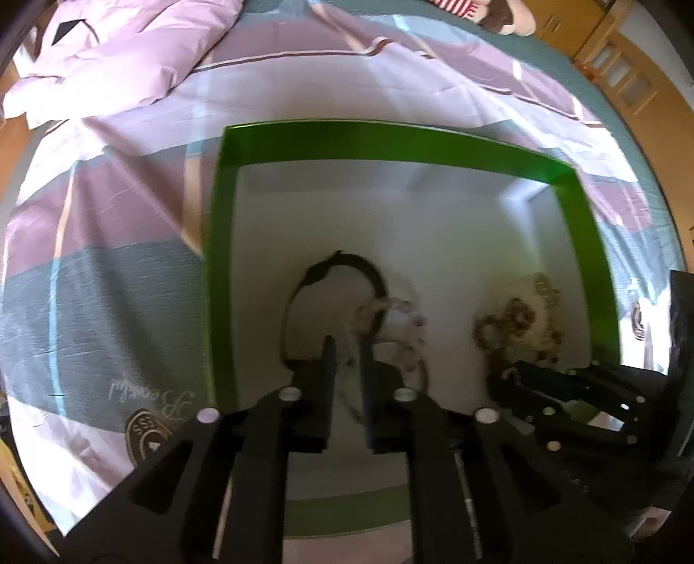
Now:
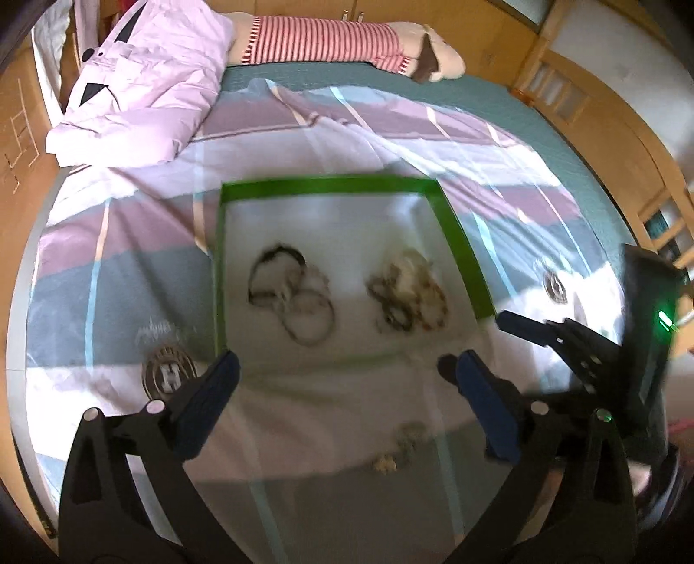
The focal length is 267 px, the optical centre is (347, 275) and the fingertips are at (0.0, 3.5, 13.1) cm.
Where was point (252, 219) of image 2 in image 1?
[285, 192]
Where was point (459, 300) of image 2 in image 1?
[574, 355]
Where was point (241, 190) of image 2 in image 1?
[260, 136]
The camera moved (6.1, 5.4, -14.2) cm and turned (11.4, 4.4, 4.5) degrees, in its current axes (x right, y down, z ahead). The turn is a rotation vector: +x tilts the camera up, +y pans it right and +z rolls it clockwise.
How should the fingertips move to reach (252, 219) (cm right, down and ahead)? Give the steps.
Match in image 1: (285, 192)
Lens distortion: small
Without the rotation = (285, 192) rotated by (-11.4, -4.4, -4.5) degrees = (262, 252)
Shift in y = 252 − 219 = 33 px
Pixels from centre = 252 − 275 = -23 px
Depth = (focal length × move down − pixels from centre × move ahead) / shift = (267 × 5.4 − (-23) × (-14.2)) / 33 = (1441.8 − 326.6) / 33 = 1115.2 / 33 = 33.8 cm
Right of the camera ≈ -12.7 cm
Down from the camera ≈ -7.5 cm
Offset = (right, down, depth) − fingertips = (-12.7, -7.5, 33.8) − (0.0, 3.5, 13.1) = (-12.7, -11.0, 20.7) cm
Would the fingertips close on that exact spot? no
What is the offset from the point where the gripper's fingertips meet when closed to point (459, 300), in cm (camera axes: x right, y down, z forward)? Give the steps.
Match in image 1: (574, 355)
Lens distortion: too large to triangulate
Estimated depth ≈ 31.1 cm
Right of the camera ≈ 14.0 cm
Down from the camera ≈ 3.1 cm
Offset = (right, down, depth) − fingertips = (14.0, 3.1, 31.1) − (0.0, 3.5, 13.1) = (14.0, -0.4, 18.0) cm
Would the fingertips close on that exact spot? no
